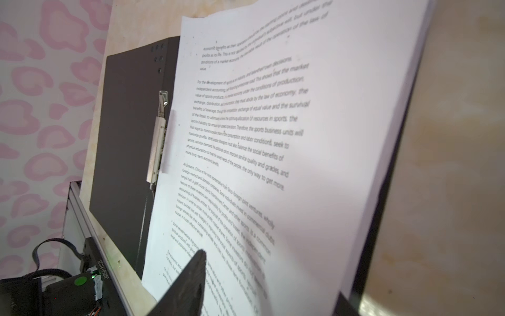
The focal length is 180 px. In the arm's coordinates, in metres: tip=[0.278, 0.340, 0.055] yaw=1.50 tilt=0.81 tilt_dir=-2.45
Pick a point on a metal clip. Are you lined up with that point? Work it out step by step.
Metal clip: pixel (158, 145)
Going straight down, the gripper lands at: (283, 236)
Gap right in the image ~ -0.131 m
Gap up in the image ~ 0.072 m
Image right, in the arm's axes = (cos(yaw), sin(yaw)) = (cos(1.50), sin(1.50)) = (0.071, 0.997)
Image up, in the arm's axes = (-sin(yaw), cos(yaw)) = (-0.997, 0.071)
Move = gap right * image right + gap up * image up = -0.131 * (0.071, 0.997) + 0.072 * (-0.997, 0.071) = (-0.081, -0.125) m
Target = tip + move = (0.278, 0.340) + (-0.081, -0.125) = (0.197, 0.215) m
Length of the move = sqrt((-0.081)**2 + (-0.125)**2) = 0.149 m
Lined up (within 0.02 m)? 0.149 >= 0.02, so no
